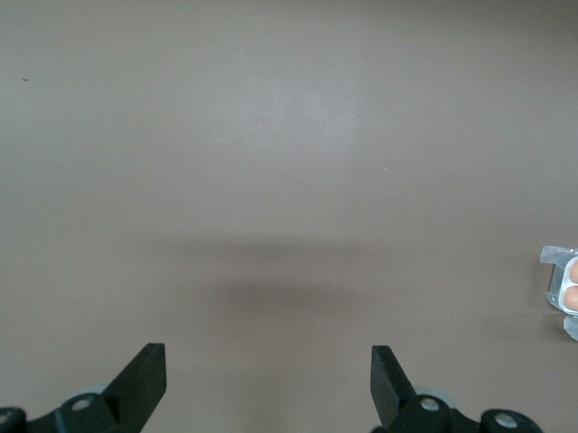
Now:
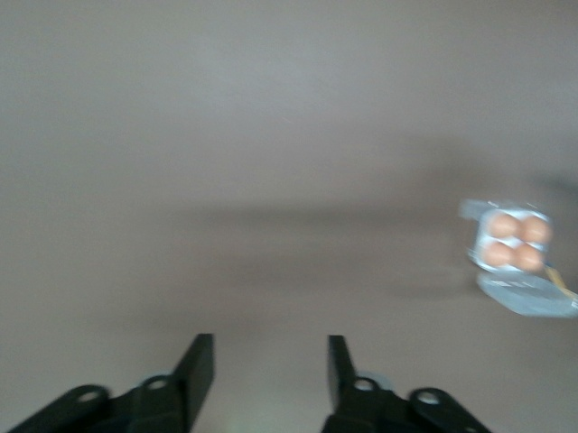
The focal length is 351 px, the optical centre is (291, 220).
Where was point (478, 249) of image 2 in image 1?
[560, 293]
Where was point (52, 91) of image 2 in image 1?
[181, 134]
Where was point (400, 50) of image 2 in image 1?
[488, 109]
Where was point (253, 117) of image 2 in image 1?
[354, 163]
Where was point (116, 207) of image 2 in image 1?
[223, 238]
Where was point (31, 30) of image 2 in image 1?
[172, 84]
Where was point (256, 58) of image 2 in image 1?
[360, 111]
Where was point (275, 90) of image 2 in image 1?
[376, 140]
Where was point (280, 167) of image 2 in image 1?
[375, 207]
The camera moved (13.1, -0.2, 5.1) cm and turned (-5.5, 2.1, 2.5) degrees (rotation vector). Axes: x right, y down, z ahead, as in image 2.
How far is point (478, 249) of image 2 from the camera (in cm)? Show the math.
Same point in image 1: (560, 293)
Lens distortion: small
With the camera's turn undone = (560, 293) rotated by (5.5, -2.1, -2.5) degrees = (539, 246)
Parallax in x = 539 - 478 = 61 px
Pixels from centre = 539 - 291 = 248 px
Depth = (focal length × move right - pixels from centre × move ahead) / parallax = (351 × 13.1 - 248 × 5.1) / 61 = (4598.1 - 1264.8) / 61 = 3333.3 / 61 = 54.6 cm
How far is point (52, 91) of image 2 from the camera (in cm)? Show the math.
Same point in image 1: (181, 134)
Lens distortion: small
With the camera's turn undone = (181, 134) rotated by (5.5, -2.1, -2.5) degrees = (159, 101)
Parallax in x = 159 - 52 = 107 px
Pixels from centre = 159 - 291 = -132 px
Depth = (focal length × move right - pixels from centre × move ahead) / parallax = (351 × 13.1 - (-132) × 5.1) / 107 = (4598.1 - (-673.2)) / 107 = 5271.3 / 107 = 49.3 cm
